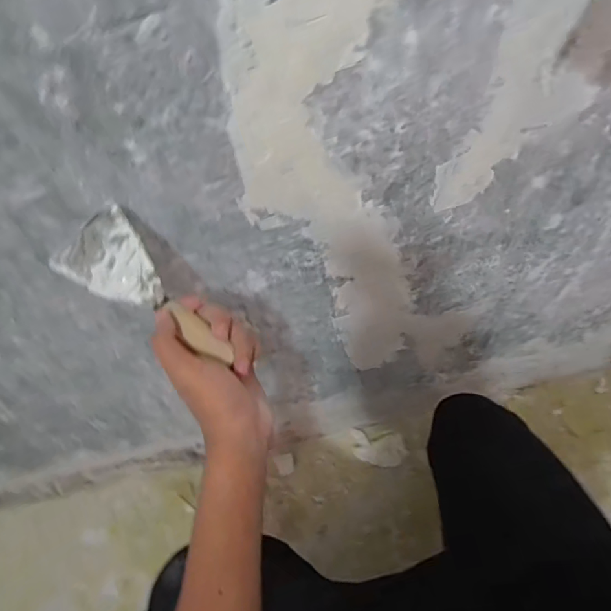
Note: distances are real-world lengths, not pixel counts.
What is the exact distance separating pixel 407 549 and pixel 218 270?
25.86 inches

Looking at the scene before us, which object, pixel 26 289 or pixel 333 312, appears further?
pixel 333 312

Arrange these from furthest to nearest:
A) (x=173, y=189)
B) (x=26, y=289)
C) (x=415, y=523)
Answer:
(x=415, y=523) > (x=26, y=289) > (x=173, y=189)

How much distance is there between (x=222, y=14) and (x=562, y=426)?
95.9 centimetres

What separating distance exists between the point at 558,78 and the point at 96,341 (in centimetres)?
55.9

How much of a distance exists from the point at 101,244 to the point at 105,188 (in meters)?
0.052

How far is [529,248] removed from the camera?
0.615 m

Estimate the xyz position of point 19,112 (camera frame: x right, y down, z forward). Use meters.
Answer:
(-0.211, -0.142, 0.348)

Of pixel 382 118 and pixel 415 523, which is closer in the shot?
pixel 382 118

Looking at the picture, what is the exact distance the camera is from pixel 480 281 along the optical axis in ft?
2.146

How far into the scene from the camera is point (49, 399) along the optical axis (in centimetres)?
65.8

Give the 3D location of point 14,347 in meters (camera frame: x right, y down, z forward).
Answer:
(-0.344, 0.050, 0.558)

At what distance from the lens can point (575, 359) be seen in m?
0.935

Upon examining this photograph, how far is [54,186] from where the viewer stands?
400mm

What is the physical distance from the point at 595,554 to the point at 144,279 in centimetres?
59.2

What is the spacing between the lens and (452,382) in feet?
2.970

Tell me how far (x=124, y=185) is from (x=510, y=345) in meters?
0.697

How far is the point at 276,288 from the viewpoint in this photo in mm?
571

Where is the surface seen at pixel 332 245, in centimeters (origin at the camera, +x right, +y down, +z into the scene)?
(3.0, -6.7, 53.1)

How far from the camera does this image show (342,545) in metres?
0.868

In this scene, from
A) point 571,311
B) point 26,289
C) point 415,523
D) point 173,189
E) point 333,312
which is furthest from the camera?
point 415,523

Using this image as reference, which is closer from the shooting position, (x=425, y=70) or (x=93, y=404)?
(x=425, y=70)

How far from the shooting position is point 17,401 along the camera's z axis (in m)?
0.639
